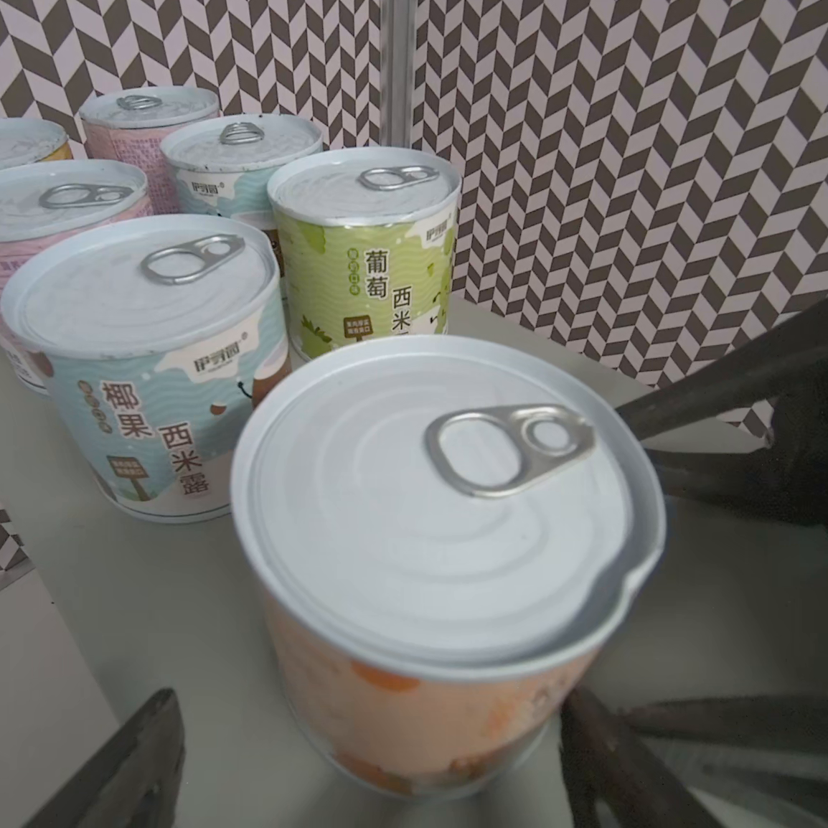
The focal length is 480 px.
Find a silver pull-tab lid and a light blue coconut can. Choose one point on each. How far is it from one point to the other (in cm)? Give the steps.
Silver pull-tab lid: pixel (549, 435), depth ~ 9.3 cm
Light blue coconut can: pixel (143, 312), depth ~ 13.0 cm
Difference across the image ~ 10.0 cm
Depth difference = 13.0 - 9.3 = 3.7 cm
Straight-line distance = sqrt(difference across the image**2 + depth difference**2) = sqrt(10.0**2 + 3.7**2) = 10.7 cm
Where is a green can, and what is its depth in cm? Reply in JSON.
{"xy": [363, 204], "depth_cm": 17.9}
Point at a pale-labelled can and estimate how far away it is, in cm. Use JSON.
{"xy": [14, 210], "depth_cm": 17.7}
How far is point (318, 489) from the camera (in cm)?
8.5
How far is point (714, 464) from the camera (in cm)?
15.7
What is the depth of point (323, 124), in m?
0.61
